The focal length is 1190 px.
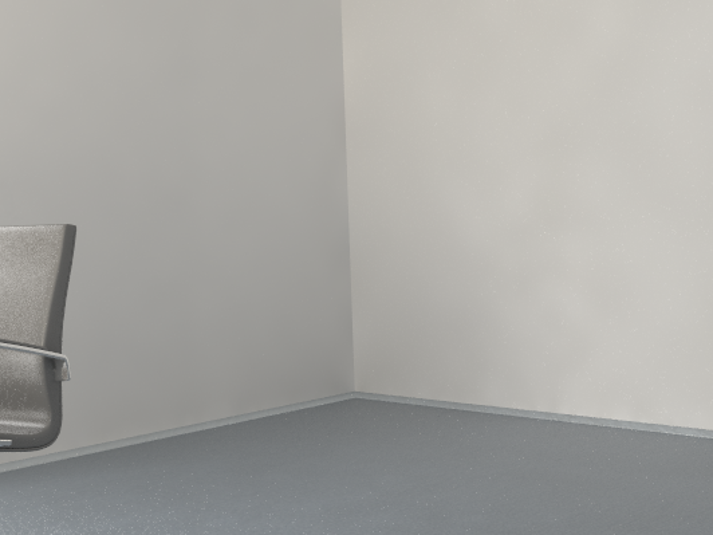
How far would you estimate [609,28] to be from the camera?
5.53 m

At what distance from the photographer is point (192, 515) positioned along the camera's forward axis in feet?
13.6

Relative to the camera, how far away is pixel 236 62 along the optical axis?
5.94 m

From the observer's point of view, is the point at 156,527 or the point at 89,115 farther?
the point at 89,115

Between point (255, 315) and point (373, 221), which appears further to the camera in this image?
point (373, 221)

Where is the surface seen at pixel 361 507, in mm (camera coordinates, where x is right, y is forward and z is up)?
(15, 4213, -847)

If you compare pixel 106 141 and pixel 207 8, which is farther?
pixel 207 8

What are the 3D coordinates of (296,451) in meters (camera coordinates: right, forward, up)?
(-0.26, 5.20, -0.80)

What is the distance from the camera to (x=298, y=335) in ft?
20.7

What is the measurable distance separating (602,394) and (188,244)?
6.79 ft

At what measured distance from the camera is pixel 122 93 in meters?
5.40

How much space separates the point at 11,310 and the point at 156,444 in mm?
2337

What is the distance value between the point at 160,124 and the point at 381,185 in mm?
1388

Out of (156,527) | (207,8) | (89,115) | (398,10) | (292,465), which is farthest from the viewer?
(398,10)

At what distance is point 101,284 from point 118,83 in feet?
3.04

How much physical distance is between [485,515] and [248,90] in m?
2.78

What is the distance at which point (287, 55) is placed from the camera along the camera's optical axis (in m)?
6.22

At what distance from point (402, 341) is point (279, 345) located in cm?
68

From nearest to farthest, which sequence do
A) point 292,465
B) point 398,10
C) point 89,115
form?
point 292,465 → point 89,115 → point 398,10

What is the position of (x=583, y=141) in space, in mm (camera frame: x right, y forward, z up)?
(1042, 5641, 582)

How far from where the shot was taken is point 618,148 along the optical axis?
18.1ft

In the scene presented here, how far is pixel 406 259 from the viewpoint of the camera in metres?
6.36

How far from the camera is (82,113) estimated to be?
523 centimetres
